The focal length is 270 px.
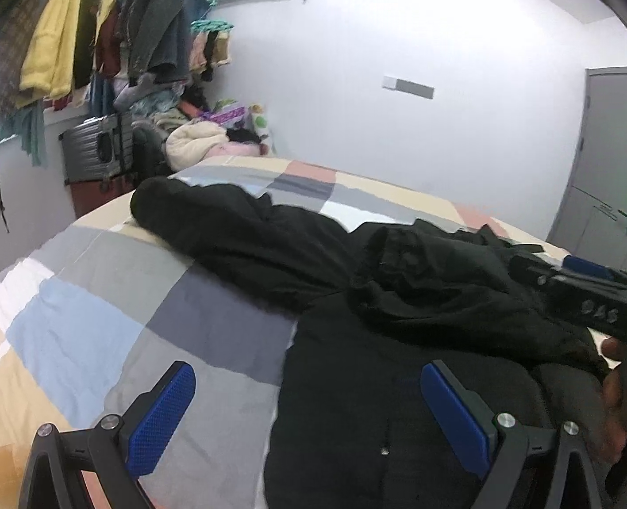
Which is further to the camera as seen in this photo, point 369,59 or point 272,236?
point 369,59

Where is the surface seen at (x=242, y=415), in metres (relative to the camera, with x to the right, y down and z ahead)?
(-0.067, 0.149, 0.213)

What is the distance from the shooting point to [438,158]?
1648mm

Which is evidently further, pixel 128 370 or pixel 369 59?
pixel 369 59

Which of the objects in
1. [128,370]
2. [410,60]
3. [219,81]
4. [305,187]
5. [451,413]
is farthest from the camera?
[219,81]

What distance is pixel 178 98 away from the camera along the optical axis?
5.013 ft

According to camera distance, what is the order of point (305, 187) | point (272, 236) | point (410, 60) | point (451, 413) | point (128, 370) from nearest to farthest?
point (451, 413), point (128, 370), point (272, 236), point (305, 187), point (410, 60)

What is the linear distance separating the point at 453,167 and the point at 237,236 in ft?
5.833

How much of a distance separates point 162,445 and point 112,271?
41.2 cm

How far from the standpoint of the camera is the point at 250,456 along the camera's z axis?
0.180 metres

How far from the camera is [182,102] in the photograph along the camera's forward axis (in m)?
1.590

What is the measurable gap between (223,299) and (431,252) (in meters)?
0.269

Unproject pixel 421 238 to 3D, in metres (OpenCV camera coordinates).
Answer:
(0.123, -0.020, 0.291)

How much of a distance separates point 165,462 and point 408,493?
0.201 metres

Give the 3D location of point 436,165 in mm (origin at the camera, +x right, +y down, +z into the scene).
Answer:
(851, -640, 1677)

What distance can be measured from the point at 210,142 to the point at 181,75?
52.8 cm

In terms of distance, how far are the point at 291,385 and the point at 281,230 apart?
205 millimetres

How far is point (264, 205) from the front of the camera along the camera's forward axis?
15.83 inches

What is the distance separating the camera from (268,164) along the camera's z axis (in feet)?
3.283

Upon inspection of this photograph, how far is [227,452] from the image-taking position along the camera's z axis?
0.179 m

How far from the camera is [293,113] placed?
176.5 cm

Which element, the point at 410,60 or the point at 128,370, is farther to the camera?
the point at 410,60

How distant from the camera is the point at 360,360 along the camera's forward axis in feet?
0.786
